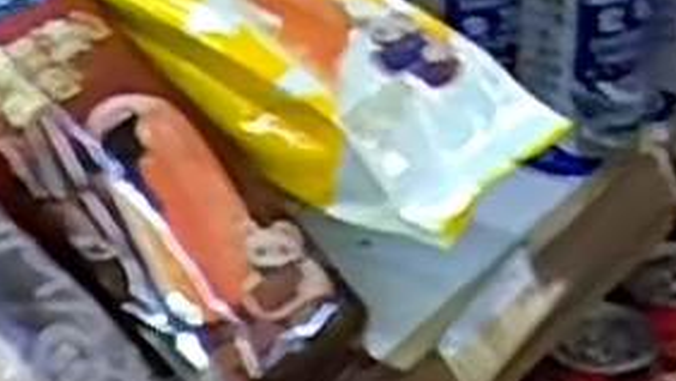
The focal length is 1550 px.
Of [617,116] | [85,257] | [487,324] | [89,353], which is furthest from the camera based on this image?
[617,116]

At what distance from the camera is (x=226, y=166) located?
21.53 inches

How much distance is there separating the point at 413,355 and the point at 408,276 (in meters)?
0.044

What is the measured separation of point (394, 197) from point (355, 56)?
0.191 feet

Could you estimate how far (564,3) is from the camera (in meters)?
0.600

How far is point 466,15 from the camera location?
2.083 feet

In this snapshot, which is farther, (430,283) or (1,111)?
(430,283)

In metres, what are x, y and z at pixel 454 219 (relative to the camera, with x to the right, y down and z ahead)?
(0.039, 0.010, 0.527)

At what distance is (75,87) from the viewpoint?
20.50 inches

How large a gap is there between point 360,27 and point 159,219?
0.354ft

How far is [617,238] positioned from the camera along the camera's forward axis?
2.229 feet

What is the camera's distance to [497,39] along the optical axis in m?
0.635

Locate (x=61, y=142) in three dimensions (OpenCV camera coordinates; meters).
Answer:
(-0.093, -0.016, 0.516)

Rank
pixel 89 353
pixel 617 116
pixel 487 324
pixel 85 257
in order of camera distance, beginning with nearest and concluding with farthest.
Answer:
pixel 89 353 < pixel 85 257 < pixel 487 324 < pixel 617 116

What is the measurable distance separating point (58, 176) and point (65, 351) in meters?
0.076

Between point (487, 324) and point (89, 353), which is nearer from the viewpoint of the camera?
point (89, 353)

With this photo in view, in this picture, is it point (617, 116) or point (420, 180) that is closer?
point (420, 180)

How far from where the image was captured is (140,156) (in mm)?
526

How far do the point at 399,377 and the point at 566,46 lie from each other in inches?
5.98

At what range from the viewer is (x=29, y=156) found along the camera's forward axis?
1.688 feet

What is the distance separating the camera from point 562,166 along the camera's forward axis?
2.111ft

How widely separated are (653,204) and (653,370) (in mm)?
170

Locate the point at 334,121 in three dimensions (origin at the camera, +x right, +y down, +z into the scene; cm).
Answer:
(-0.1, -2.4, 53.0)
